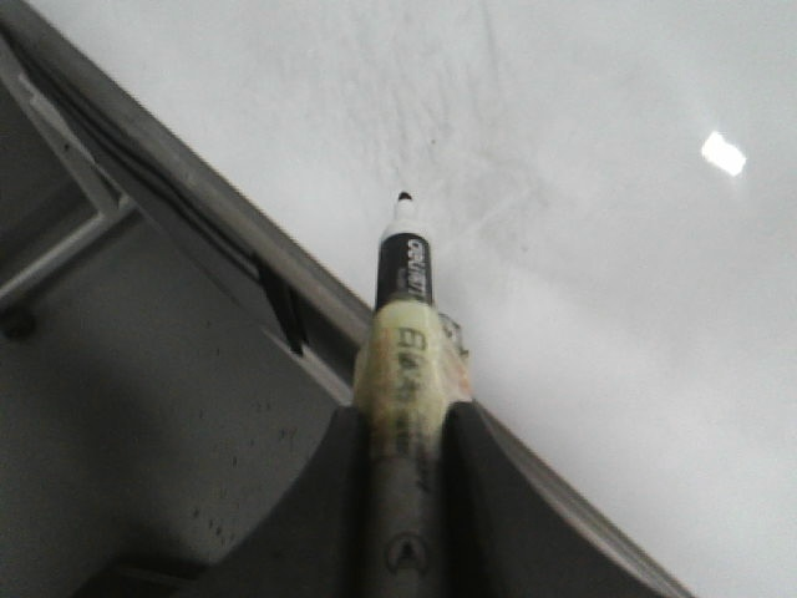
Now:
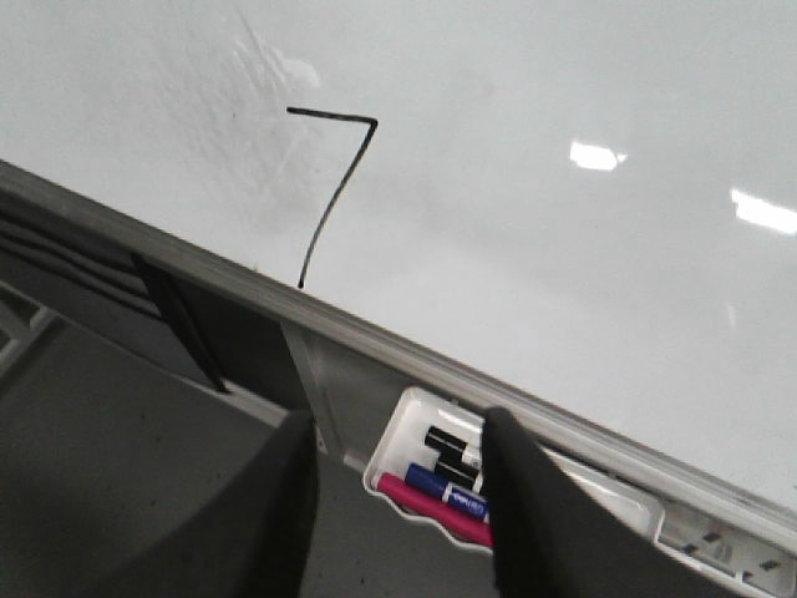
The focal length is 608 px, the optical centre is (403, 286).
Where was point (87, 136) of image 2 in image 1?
[239, 104]
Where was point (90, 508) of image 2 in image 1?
[138, 399]
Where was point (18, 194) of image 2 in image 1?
[141, 144]
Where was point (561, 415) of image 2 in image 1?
out of view
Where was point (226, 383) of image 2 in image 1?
[303, 347]
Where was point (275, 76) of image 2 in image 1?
[508, 111]
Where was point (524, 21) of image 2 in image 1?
out of view
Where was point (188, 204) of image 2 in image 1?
[340, 227]
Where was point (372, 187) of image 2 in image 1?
[597, 298]
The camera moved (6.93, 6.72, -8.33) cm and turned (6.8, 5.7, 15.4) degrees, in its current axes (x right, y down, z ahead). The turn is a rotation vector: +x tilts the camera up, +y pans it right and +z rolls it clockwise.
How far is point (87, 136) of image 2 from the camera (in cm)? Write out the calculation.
Same point in image 1: (239, 104)
Lens distortion: small
With the camera's turn undone = (239, 104) rotated by (-6.8, -5.7, -15.4) degrees = (144, 233)
Shift in y = 233 − 136 = 97 px
Pixels from centre = 233 − 286 = -53 px
Depth = (focal length × move down − pixels from centre × move ahead) ÷ shift = (608 × 6.72 − (-53) × (-8.33)) ÷ 97 = (4085.76 − 441.49) ÷ 97 = 3644.27 ÷ 97 = 37.6 cm
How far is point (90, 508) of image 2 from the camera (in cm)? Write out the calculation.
Same point in image 1: (138, 399)
Lens distortion: small
With the camera's turn undone = (138, 399) rotated by (-6.8, -5.7, -15.4) degrees = (105, 564)
Shift in y = 564 − 508 = 56 px
Pixels from centre = 564 − 286 = 278 px
Depth = (focal length × move down − pixels from centre × move ahead) ÷ shift = (608 × 6.72 − 278 × (-8.33)) ÷ 56 = (4085.76 − (-2315.74)) ÷ 56 = 6401.5 ÷ 56 = 114.3 cm
